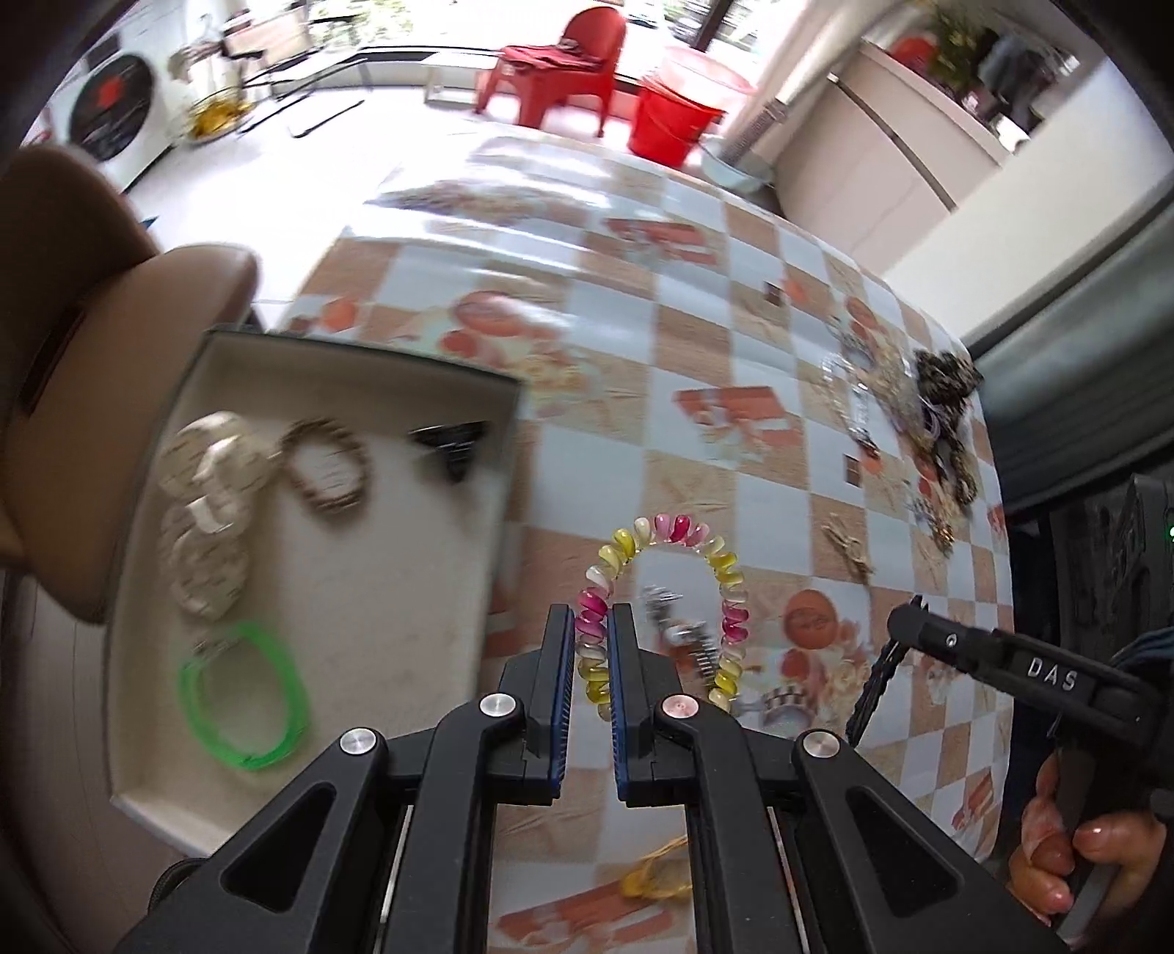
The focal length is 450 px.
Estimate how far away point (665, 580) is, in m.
0.26
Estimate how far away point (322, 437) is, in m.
0.22
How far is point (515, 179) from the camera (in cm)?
32.5
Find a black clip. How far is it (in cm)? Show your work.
Location: (448, 442)
Edges: (448, 424), (455, 484)
Apparent size = sqrt((455 - 448)^2 + (484 - 424)^2) = 60 px
Real size ≈ 3.2 cm
Depth = focal length * real size / apparent size = 450 * 3.2 / 60 = 24.0 cm
